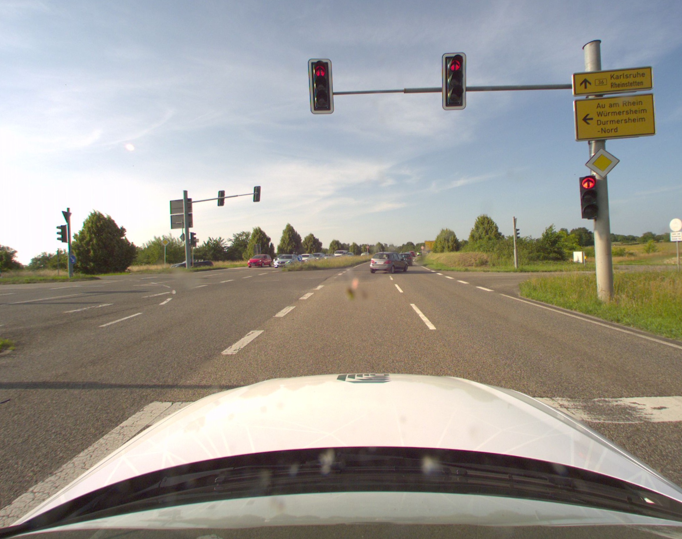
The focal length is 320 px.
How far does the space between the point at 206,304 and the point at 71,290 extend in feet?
31.8

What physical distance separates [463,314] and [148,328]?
7039 millimetres

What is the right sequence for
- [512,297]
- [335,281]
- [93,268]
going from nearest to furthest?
[512,297], [335,281], [93,268]

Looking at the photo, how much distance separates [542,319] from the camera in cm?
706

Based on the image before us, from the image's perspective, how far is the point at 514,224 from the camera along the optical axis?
76.9ft

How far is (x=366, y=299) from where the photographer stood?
10.5 meters

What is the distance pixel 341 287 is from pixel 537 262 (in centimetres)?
2088

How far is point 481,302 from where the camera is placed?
31.2ft

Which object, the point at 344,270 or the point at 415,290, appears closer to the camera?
the point at 415,290

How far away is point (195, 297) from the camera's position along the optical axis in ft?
38.9

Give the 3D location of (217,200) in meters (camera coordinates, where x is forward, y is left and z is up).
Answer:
(29.29, 11.07, 6.21)

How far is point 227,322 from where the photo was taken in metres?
7.39

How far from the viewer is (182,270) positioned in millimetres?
29278

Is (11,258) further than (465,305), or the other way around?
(11,258)

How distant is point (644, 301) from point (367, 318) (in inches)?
269

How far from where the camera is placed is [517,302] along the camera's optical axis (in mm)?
9546

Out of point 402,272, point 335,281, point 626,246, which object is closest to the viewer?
point 335,281

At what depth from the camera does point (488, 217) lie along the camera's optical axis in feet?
143

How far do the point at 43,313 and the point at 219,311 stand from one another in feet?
16.0

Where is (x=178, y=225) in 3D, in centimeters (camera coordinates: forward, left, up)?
(3043, 1501, 407)

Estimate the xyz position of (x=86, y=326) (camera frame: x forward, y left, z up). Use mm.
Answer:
(7347, 5500, -1191)

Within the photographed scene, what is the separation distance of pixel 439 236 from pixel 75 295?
70025mm

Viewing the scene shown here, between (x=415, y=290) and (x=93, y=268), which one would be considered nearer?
(x=415, y=290)
